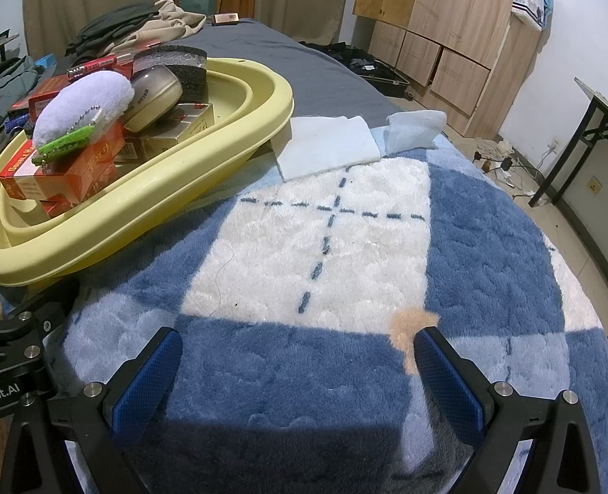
When the spot at x=148, y=392 and the spot at x=76, y=178 are compared by camera distance, the farther is the spot at x=76, y=178.
When the spot at x=399, y=319 and the spot at x=515, y=194 are compared by camera distance, the farther is the spot at x=515, y=194.
When the spot at x=312, y=451 and the spot at x=178, y=62 are compared by camera distance, the farther is the spot at x=178, y=62.
Seen from the camera, the spot at x=505, y=133 lies at a depth of 131.5 centimeters.
